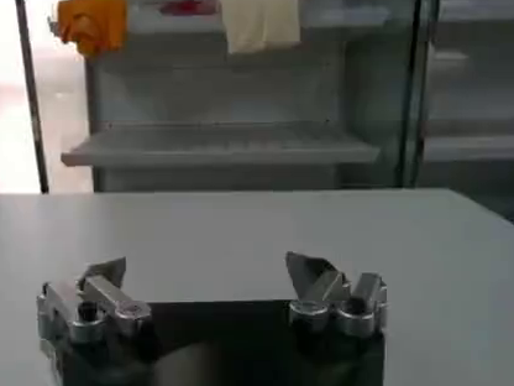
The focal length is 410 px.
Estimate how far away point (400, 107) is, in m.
1.020
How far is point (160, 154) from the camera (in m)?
1.156
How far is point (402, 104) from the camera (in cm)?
102.1
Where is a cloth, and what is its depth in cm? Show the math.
Pixel: (258, 10)
Edge pixels: (224, 24), (298, 15)
Size in the image = sqrt((298 - 224)^2 + (24 - 15)^2) = 75 px
Actual size ≈ 18.9 cm
Distance = focal length * actual size / size in the image = 410 * 18.9 / 75 = 103.3 cm
